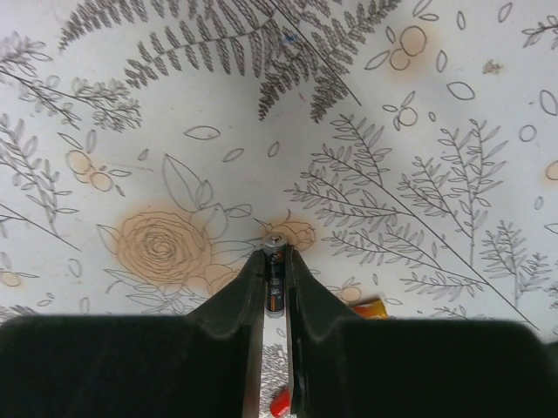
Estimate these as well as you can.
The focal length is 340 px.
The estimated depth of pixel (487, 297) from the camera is 16.4 centimetres.
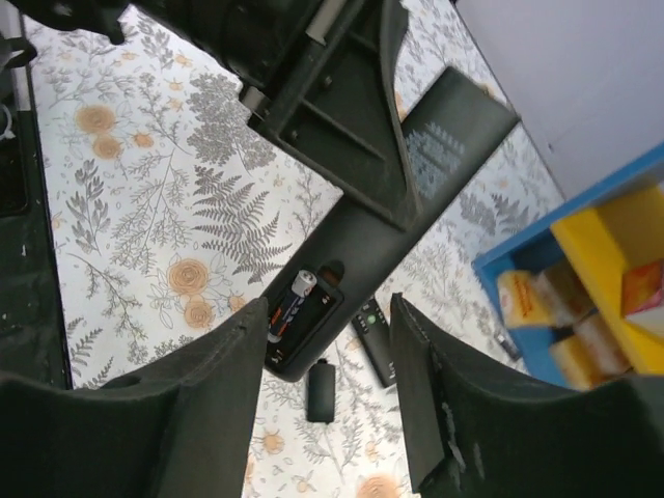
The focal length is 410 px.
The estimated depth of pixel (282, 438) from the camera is 38.6 centimetres.
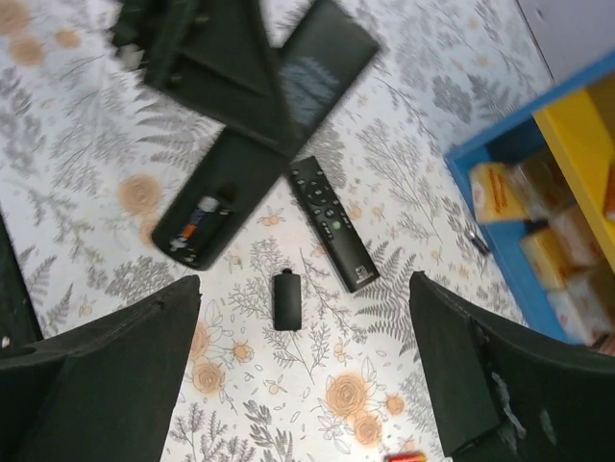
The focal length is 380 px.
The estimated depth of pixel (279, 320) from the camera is 37.5 centimetres.
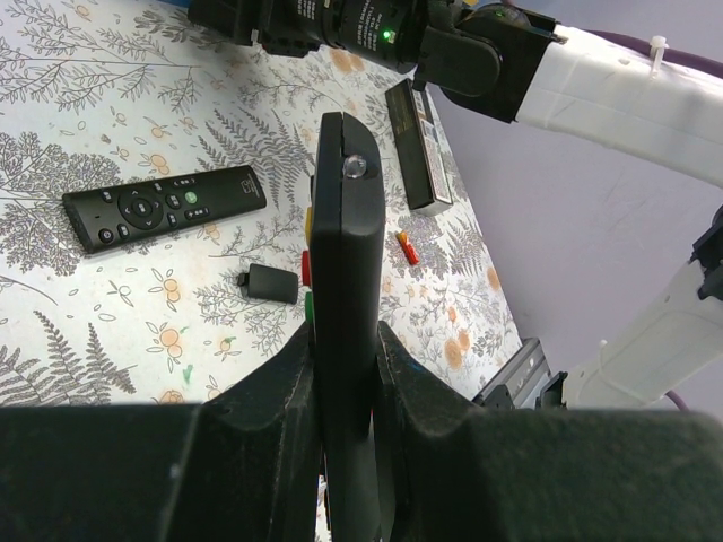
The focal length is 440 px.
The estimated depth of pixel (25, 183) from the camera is 25.6 centimetres.
